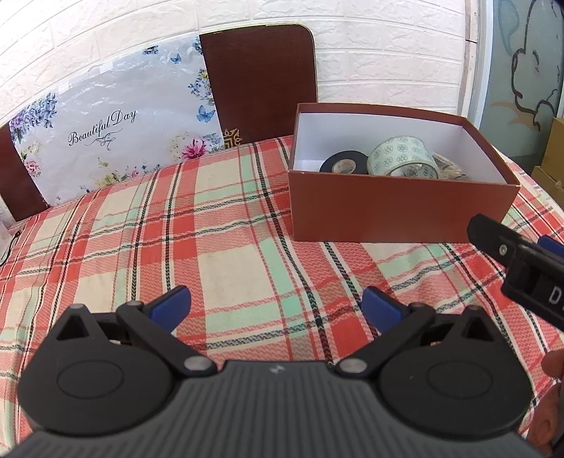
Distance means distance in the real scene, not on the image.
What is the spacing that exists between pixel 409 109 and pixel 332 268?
0.862 feet

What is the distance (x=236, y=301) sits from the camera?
0.257 metres

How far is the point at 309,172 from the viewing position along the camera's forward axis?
0.759 ft

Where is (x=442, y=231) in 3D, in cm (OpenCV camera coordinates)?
(19.4, 0.5, 26.0)

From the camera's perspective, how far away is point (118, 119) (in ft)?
1.315

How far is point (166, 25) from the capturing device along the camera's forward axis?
0.331m

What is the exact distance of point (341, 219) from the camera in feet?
0.890

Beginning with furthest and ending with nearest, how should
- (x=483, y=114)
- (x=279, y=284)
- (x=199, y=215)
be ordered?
(x=483, y=114) > (x=199, y=215) > (x=279, y=284)

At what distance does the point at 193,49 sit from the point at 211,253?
346 mm

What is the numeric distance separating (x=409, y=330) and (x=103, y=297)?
329 millimetres

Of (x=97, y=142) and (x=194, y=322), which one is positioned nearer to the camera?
(x=194, y=322)

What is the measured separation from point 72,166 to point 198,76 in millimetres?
322

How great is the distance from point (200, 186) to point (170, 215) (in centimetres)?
7.2

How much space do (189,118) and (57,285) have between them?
1.206 ft

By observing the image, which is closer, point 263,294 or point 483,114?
point 263,294

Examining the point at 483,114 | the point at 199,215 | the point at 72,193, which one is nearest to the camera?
the point at 199,215

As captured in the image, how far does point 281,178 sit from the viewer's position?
0.395 meters

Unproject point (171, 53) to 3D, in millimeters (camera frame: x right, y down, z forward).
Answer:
(-178, -299, 355)

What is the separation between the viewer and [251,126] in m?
0.483

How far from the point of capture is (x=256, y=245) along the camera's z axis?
30.9 cm

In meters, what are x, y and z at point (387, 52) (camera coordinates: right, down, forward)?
(0.246, -0.380, 0.442)

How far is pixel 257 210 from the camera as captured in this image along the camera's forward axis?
0.355 metres

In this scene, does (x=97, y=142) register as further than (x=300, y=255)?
Yes
